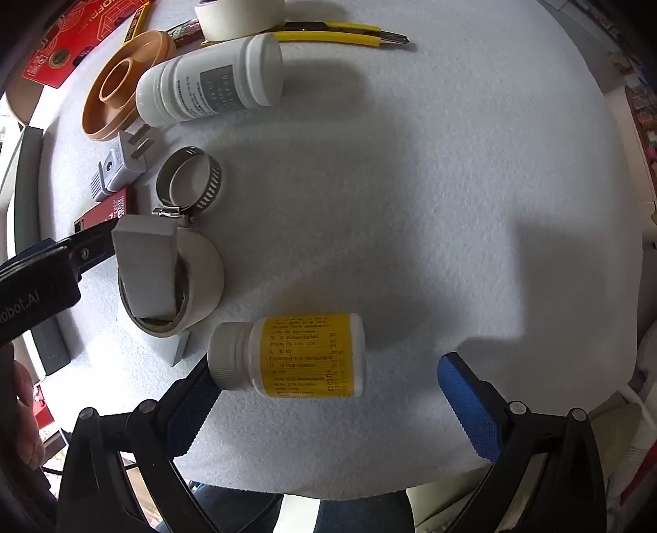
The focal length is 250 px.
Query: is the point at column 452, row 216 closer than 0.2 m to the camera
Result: yes
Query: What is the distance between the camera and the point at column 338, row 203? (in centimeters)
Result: 12.6 cm
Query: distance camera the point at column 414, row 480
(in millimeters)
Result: 130 mm
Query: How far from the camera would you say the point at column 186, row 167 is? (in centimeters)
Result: 12.6 cm
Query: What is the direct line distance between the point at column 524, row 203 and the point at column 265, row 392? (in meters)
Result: 0.180 m
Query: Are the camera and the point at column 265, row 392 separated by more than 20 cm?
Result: no
